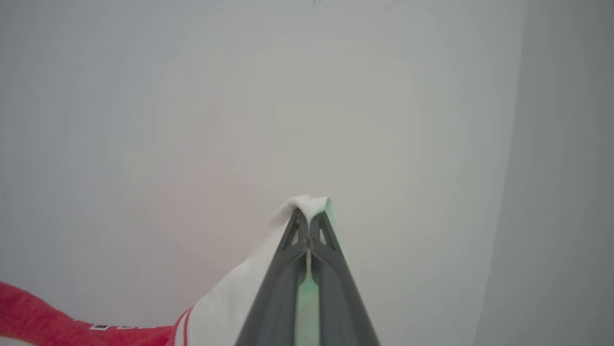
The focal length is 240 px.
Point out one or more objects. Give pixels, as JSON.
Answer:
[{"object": "garment", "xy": [230, 298]}, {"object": "darker grey strip", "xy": [566, 191]}]

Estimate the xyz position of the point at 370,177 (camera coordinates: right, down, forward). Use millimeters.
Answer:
(89, 7, 327)

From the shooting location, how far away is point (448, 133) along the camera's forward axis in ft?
1.085

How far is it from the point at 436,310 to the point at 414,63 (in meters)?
0.346

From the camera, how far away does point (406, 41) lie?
0.332 m

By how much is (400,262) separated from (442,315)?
0.302ft

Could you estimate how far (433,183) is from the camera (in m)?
0.326

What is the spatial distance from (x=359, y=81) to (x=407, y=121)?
0.086m

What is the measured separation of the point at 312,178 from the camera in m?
0.341

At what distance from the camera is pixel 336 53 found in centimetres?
33.4

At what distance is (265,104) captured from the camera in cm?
34.4

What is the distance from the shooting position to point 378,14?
33.4 cm

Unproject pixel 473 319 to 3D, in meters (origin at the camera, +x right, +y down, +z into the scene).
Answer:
(0.238, 0.209, 0.324)

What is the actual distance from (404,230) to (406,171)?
0.081m

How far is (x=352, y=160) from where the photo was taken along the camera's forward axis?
33.0 centimetres
